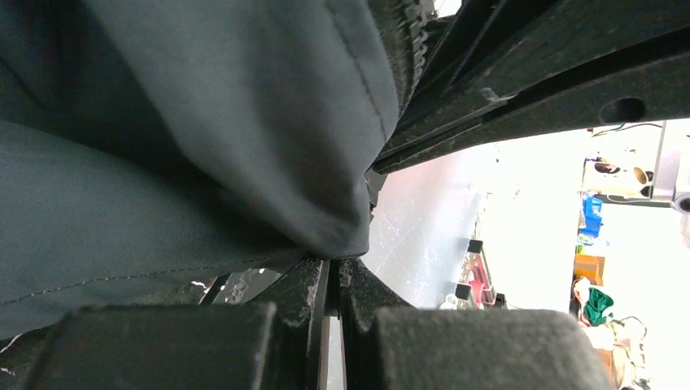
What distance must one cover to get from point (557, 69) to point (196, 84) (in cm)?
9.0

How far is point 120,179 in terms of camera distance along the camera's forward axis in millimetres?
94

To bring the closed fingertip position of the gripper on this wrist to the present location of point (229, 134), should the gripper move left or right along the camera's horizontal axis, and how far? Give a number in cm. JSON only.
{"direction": "left", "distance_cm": 2.2}

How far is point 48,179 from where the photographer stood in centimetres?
8.5

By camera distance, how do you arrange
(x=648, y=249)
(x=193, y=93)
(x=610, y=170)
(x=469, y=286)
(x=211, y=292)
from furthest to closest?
1. (x=610, y=170)
2. (x=648, y=249)
3. (x=469, y=286)
4. (x=211, y=292)
5. (x=193, y=93)

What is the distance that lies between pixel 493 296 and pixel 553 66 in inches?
35.12

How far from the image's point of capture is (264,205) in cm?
9.2

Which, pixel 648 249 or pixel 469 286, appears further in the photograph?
pixel 648 249

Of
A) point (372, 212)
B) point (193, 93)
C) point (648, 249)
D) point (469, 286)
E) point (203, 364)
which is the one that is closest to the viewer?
point (203, 364)

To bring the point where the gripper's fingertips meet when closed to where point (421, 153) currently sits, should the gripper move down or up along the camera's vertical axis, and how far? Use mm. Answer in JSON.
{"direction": "up", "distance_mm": 34}

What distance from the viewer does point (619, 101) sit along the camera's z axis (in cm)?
9.1

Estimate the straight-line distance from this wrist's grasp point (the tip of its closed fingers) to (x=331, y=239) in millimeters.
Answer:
41

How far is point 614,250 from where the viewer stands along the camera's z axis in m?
2.207

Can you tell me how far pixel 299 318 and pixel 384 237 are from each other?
0.365m

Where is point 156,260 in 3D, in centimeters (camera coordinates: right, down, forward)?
(-5.2, 1.8, 9.9)

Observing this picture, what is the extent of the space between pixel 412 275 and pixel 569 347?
491 millimetres

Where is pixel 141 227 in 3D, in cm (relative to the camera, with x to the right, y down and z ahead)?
(-5.4, 0.8, 9.5)

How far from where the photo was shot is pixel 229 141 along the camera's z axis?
0.261 feet

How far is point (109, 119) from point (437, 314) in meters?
0.116

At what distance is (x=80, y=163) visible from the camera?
0.090 meters

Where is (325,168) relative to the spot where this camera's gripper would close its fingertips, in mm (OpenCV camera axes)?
(-1, -25, -59)

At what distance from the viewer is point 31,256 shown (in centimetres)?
8.5

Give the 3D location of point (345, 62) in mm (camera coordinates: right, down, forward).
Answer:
(1, -29, 75)

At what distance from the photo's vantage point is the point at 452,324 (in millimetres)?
32

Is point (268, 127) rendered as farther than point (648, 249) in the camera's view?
No
